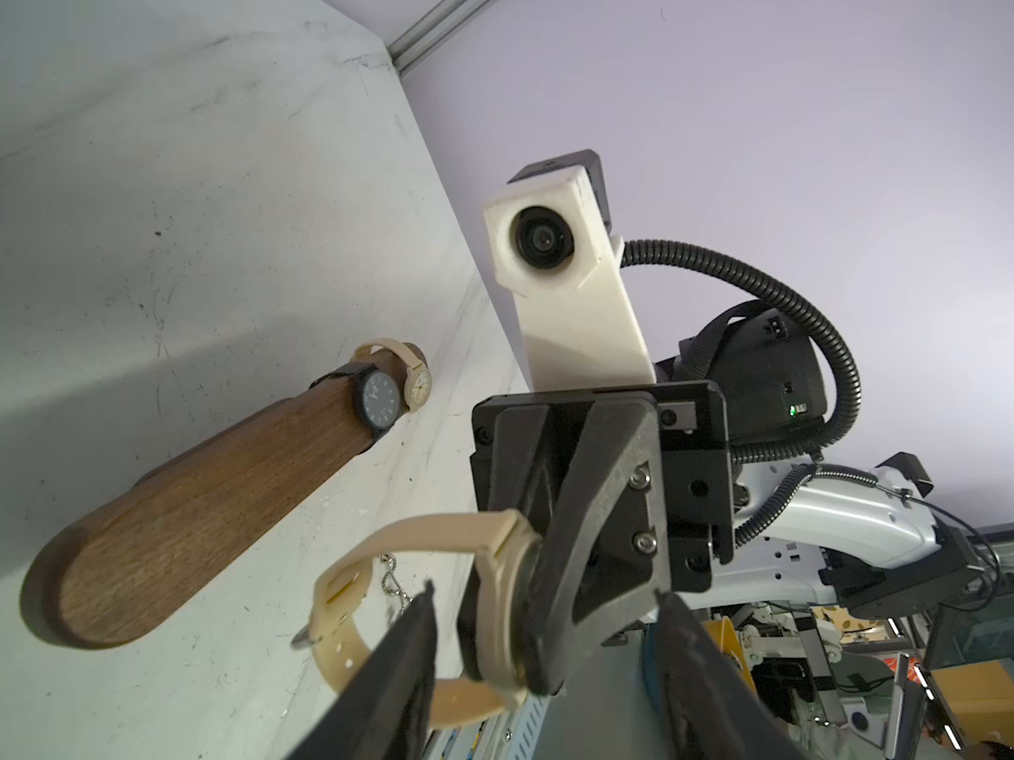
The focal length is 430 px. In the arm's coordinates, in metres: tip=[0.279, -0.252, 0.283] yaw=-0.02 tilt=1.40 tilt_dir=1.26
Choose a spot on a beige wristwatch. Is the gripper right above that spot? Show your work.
Beige wristwatch: at (497, 592)
Spot straight below the gripper: (552, 616)
Offset right in the image ~ -0.013 m
Offset up in the image ~ 0.002 m
Image right, in the arm's axes = (cos(yaw), sin(yaw)) = (cos(-0.02), sin(-0.02)) = (1.000, -0.020)
Image up, in the arm's axes = (-sin(yaw), cos(yaw)) = (0.020, 1.000)
Move = offset right * image right + offset up * image up = -0.013 * (1.000, -0.020) + 0.002 * (0.020, 1.000) = (-0.013, 0.002) m
Goal = tip + move = (0.279, -0.252) + (-0.013, 0.002) = (0.266, -0.250) m
Length of the move = sqrt((-0.013)**2 + 0.002**2) = 0.013 m
Lined up (within 0.02 m)? 0.013 < 0.02, so yes
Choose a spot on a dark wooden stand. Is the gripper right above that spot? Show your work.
Dark wooden stand: at (196, 500)
Spot straight below the gripper: (552, 616)
Offset right in the image ~ -0.018 m
Offset up in the image ~ 0.067 m
Image right, in the arm's axes = (cos(yaw), sin(yaw)) = (cos(-0.02), sin(-0.02)) = (1.000, -0.020)
Image up, in the arm's axes = (-sin(yaw), cos(yaw)) = (0.020, 1.000)
Move = offset right * image right + offset up * image up = -0.018 * (1.000, -0.020) + 0.067 * (0.020, 1.000) = (-0.017, 0.067) m
Goal = tip + move = (0.279, -0.252) + (-0.017, 0.067) = (0.262, -0.185) m
Length of the move = sqrt((-0.017)**2 + 0.067**2) = 0.069 m
Lined up (within 0.02 m)? 0.069 >= 0.02, so no
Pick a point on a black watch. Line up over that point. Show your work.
Black watch: at (375, 401)
Spot straight below the gripper: (552, 616)
Offset right in the image ~ 0.046 m (measured parallel to the ground, though from here the point appears left of the landing spot)
Offset up in the image ~ 0.166 m
Image right, in the arm's axes = (cos(yaw), sin(yaw)) = (cos(-0.02), sin(-0.02)) = (1.000, -0.020)
Image up, in the arm's axes = (-sin(yaw), cos(yaw)) = (0.020, 1.000)
Move = offset right * image right + offset up * image up = 0.046 * (1.000, -0.020) + 0.166 * (0.020, 1.000) = (0.049, 0.165) m
Goal = tip + move = (0.279, -0.252) + (0.049, 0.165) = (0.328, -0.087) m
Length of the move = sqrt(0.049**2 + 0.165**2) = 0.172 m
Lined up before moving (within 0.02 m)? 0.172 >= 0.02, so no
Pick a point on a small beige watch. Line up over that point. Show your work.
Small beige watch: at (419, 382)
Spot straight below the gripper: (552, 616)
Offset right in the image ~ 0.075 m (measured parallel to the ground, though from here the point appears left of the landing spot)
Offset up in the image ~ 0.206 m
Image right, in the arm's axes = (cos(yaw), sin(yaw)) = (cos(-0.02), sin(-0.02)) = (1.000, -0.020)
Image up, in the arm's axes = (-sin(yaw), cos(yaw)) = (0.020, 1.000)
Move = offset right * image right + offset up * image up = 0.075 * (1.000, -0.020) + 0.206 * (0.020, 1.000) = (0.079, 0.204) m
Goal = tip + move = (0.279, -0.252) + (0.079, 0.204) = (0.358, -0.048) m
Length of the move = sqrt(0.079**2 + 0.204**2) = 0.219 m
Lined up before moving (within 0.02 m)? 0.219 >= 0.02, so no
